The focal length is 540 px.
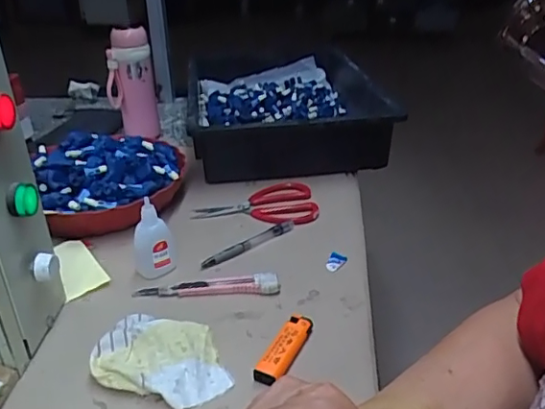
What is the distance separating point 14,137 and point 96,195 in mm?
221

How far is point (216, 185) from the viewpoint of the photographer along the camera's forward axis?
0.761 metres

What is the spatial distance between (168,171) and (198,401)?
369 mm

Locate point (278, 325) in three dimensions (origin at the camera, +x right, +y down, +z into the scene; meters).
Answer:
(0.006, 0.118, 0.524)

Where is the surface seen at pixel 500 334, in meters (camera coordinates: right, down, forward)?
(0.162, 0.093, 0.385)

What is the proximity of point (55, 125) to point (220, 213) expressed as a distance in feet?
1.562

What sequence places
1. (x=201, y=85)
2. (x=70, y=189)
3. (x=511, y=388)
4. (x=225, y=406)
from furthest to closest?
(x=201, y=85) → (x=70, y=189) → (x=225, y=406) → (x=511, y=388)

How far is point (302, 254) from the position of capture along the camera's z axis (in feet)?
2.045

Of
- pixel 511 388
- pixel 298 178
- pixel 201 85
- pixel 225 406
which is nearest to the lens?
pixel 511 388

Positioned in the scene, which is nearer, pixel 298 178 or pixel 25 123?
pixel 298 178

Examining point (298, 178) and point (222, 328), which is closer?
point (222, 328)

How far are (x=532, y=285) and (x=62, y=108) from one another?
3.055 ft

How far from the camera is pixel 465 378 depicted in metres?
0.345

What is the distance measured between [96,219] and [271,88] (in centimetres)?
47.4

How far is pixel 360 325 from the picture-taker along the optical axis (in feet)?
1.710

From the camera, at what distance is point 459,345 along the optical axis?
0.373 m

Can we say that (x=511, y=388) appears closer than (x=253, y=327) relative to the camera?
Yes

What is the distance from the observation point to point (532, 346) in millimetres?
359

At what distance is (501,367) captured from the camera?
1.182 ft

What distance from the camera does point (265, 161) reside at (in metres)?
0.754

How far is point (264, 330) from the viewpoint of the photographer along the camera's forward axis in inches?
20.37

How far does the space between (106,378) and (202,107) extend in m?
0.601

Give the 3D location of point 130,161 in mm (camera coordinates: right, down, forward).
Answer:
(-187, -56, 709)
